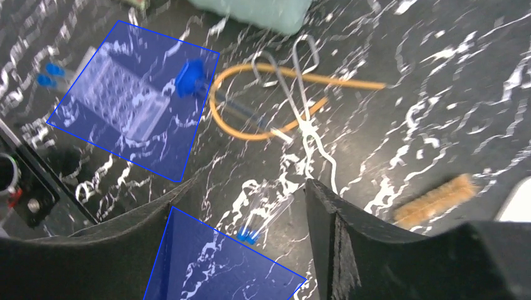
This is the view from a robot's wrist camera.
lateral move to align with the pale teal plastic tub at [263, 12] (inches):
0.3 right
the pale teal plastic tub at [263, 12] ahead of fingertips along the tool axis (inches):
10.4
